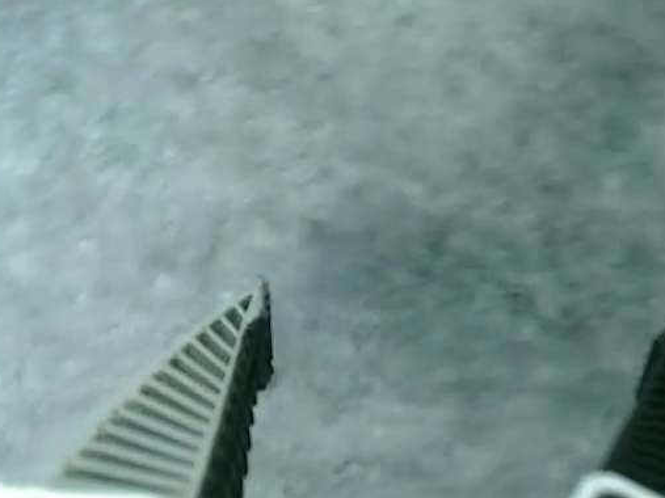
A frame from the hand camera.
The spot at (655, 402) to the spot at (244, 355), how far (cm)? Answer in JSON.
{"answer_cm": 7.0}
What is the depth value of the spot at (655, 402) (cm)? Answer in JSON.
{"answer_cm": 9.7}
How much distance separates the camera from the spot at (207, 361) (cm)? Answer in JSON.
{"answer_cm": 10.5}
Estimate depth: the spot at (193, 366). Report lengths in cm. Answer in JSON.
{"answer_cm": 10.3}
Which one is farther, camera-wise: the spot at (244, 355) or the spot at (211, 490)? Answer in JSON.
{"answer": "spot at (244, 355)"}
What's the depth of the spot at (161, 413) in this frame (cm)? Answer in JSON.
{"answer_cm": 9.4}
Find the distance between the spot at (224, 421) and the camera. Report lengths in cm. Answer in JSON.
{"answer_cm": 9.6}
